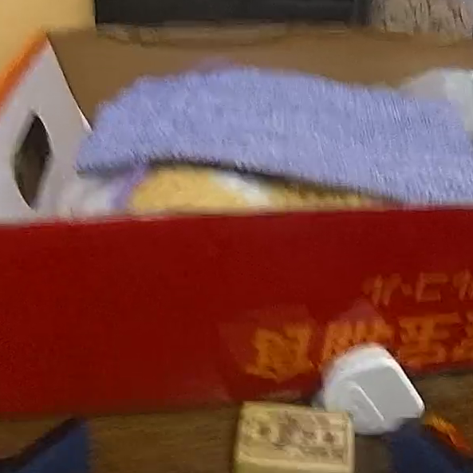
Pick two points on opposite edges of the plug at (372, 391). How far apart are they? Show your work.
Real size ≈ 2.2 cm
Edges: (342, 413), (403, 370)
Size in the image = √((403 - 342)² + (413 - 370)²) = 75 px
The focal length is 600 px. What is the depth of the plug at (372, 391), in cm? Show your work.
Distance from the camera = focal length × real size / size in the image = 600 × 2.2 / 75 = 17.6 cm
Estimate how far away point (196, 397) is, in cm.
17.5
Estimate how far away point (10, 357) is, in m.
0.156
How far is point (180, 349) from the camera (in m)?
0.162
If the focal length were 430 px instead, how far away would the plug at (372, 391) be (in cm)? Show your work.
Distance from the camera = focal length × real size / size in the image = 430 × 2.2 / 75 = 12.6 cm
